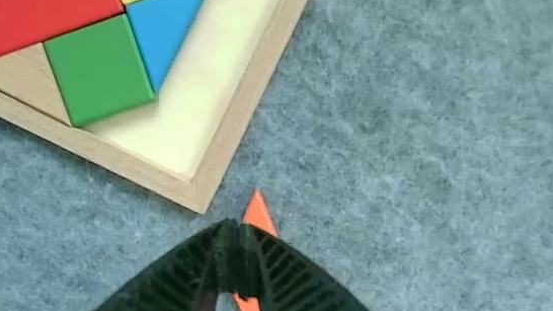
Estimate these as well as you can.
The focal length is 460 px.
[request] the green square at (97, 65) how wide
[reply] My estimate is 0.034 m.
